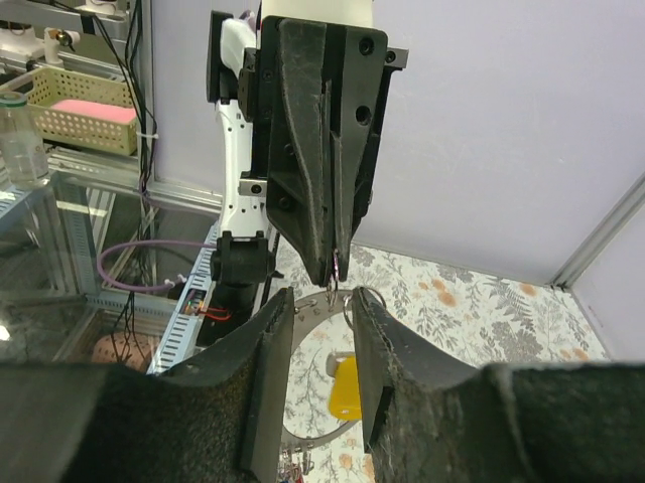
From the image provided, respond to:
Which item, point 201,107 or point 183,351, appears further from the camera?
point 201,107

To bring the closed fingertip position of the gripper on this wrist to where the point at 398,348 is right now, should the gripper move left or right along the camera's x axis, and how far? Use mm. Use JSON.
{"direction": "right", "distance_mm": 17}

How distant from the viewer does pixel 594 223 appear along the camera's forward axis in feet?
2.912

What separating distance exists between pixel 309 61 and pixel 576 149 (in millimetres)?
793

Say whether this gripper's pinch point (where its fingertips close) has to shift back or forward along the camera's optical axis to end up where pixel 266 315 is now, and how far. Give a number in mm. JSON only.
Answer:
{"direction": "back", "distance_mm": 38}

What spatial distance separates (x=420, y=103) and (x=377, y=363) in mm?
741

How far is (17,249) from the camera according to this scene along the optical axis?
25.10 inches

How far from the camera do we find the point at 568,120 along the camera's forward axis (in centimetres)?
74.5

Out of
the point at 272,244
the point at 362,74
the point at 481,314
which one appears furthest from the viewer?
the point at 481,314

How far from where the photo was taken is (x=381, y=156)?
0.811 m

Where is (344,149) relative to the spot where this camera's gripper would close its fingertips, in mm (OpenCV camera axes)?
(9, -63, 30)

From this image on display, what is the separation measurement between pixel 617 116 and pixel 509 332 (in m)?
0.459

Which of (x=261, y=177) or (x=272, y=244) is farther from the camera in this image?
(x=272, y=244)

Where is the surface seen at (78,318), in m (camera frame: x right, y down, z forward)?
(-0.361, 0.106, 0.569)

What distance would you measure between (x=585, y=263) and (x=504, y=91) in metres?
0.485

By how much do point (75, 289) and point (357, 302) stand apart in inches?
24.63

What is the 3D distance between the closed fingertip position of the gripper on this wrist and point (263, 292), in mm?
552

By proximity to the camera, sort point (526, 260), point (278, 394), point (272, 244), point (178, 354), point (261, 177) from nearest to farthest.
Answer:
point (278, 394)
point (261, 177)
point (178, 354)
point (272, 244)
point (526, 260)

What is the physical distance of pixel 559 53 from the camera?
67.5 centimetres

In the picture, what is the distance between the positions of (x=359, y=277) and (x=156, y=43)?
0.561 metres

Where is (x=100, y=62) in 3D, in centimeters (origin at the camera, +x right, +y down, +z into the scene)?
(-67.6, -54.9, 116.7)

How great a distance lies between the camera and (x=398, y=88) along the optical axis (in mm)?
725

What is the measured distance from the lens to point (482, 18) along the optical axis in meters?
0.648

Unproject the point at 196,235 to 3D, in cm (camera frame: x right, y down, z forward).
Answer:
(-26.2, -2.0, 79.3)

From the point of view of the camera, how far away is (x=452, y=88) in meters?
0.719

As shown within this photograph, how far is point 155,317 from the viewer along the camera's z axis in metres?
0.609

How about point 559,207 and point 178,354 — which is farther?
point 559,207
